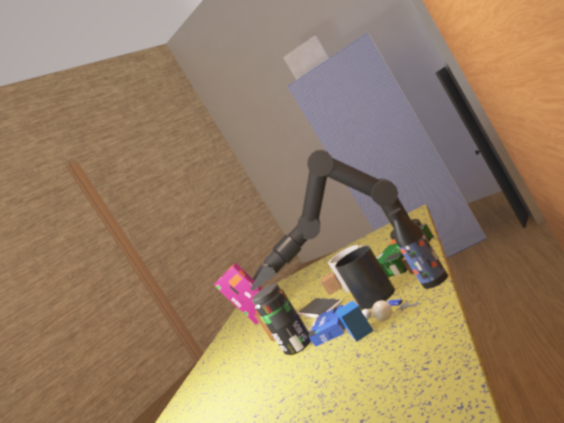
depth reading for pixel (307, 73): 9.2ft
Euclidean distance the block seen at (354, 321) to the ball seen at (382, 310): 0.2ft
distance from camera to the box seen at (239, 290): 4.8ft
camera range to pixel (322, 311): 4.0ft
